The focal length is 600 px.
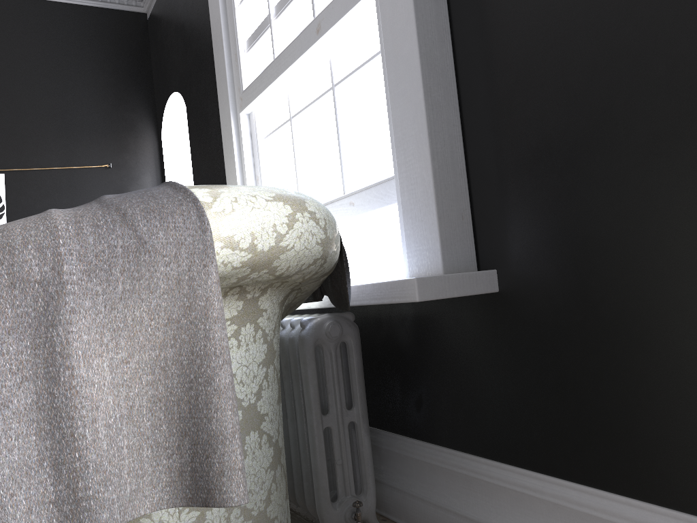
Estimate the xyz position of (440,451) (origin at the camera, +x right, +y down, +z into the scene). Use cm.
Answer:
(32, 62, 209)

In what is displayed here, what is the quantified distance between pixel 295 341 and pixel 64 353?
1.33 meters

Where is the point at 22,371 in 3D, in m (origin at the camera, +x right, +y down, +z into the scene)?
(-0.46, 0.14, 0.85)

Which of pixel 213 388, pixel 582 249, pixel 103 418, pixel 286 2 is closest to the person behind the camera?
pixel 103 418

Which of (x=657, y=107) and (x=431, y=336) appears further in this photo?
(x=431, y=336)

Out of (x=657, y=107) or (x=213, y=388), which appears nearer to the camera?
(x=213, y=388)

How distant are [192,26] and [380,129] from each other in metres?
2.61

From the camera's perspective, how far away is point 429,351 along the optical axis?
2103 millimetres

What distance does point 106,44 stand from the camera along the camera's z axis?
5.13 meters

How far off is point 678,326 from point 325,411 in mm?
1276

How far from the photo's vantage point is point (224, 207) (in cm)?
107

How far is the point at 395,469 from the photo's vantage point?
2317mm

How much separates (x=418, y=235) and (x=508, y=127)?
0.41 meters

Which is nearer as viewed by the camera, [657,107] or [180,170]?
[657,107]

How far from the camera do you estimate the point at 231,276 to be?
3.65 feet

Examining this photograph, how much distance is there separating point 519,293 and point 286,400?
985 millimetres

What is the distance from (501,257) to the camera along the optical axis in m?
1.76

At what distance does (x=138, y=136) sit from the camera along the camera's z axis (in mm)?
5198

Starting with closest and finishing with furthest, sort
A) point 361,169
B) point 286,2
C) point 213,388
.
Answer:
1. point 213,388
2. point 361,169
3. point 286,2

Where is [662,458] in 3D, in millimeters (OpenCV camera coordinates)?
(714, 420, 1371)

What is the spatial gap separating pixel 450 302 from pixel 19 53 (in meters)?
4.48

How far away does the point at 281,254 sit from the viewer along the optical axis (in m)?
1.17

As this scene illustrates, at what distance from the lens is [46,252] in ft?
2.90
